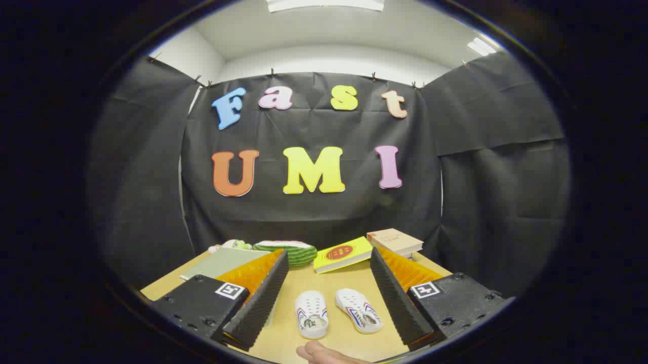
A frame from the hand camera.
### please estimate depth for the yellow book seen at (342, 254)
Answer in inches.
Depth: 25.7 inches.

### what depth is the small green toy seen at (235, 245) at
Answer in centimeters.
About 60.5 centimeters from the camera.

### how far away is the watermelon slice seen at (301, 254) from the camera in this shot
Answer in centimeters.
Depth: 63.7 centimeters.

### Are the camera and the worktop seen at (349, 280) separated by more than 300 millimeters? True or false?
True.

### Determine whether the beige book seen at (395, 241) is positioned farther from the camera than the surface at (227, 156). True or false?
False.

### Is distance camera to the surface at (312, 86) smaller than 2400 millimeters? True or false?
True.

